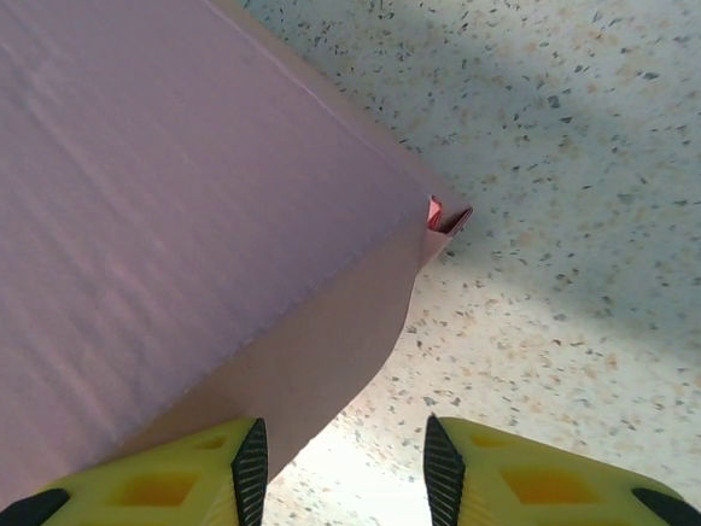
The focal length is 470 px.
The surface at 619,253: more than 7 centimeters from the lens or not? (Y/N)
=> Y
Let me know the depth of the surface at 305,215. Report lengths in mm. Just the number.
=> 92
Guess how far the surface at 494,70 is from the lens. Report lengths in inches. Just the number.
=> 6.7
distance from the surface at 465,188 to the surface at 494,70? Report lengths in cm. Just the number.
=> 4.4
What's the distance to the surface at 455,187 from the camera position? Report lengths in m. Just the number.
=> 0.174
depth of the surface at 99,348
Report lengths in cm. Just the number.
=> 7.6
